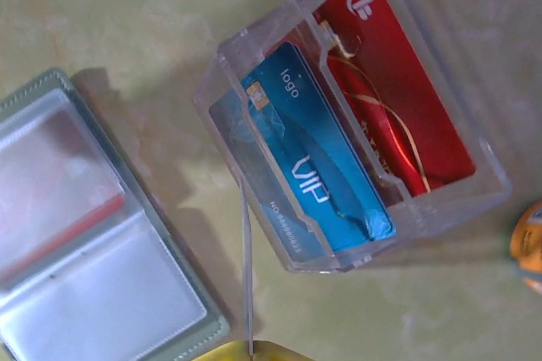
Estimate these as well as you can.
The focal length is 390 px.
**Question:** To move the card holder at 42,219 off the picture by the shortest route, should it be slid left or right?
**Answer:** left

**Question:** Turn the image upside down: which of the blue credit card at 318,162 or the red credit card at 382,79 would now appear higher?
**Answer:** the blue credit card

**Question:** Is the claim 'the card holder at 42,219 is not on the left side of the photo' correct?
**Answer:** no

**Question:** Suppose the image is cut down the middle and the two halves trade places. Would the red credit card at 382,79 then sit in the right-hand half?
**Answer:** no

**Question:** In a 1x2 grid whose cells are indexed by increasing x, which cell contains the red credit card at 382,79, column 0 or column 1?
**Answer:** column 1

